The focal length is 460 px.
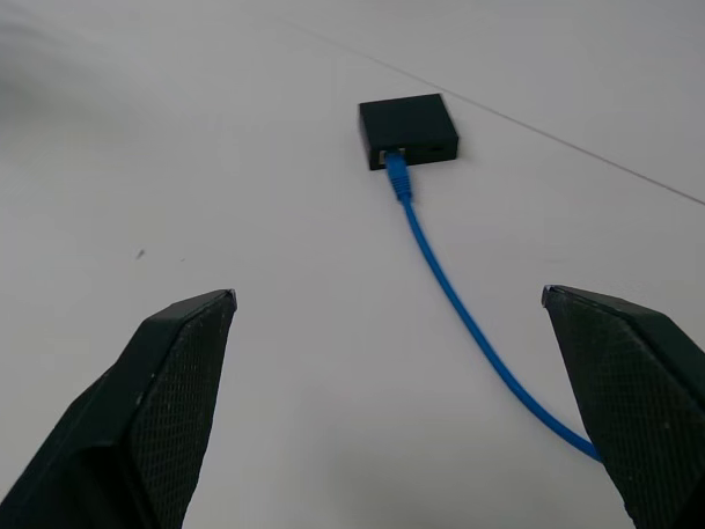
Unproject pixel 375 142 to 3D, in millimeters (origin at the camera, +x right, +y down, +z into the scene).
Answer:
(13, -71, 266)

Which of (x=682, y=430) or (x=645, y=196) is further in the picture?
(x=645, y=196)

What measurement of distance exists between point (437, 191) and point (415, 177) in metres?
0.016

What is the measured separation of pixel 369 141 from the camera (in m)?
0.267

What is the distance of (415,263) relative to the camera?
23.2cm

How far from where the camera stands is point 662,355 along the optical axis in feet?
0.222

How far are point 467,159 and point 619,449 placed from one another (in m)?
0.223

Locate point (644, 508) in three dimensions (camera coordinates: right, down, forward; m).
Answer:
(0.044, 0.037, 0.069)

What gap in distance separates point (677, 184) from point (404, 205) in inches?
6.34

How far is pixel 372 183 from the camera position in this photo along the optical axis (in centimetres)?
26.8

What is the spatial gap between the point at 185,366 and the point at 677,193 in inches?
11.42

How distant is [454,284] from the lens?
0.723 feet

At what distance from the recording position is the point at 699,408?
0.198 ft

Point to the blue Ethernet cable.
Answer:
(443,280)

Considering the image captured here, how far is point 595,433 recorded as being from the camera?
0.082 meters

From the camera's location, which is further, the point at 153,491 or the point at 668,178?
the point at 668,178

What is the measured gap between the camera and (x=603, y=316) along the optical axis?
0.081 meters
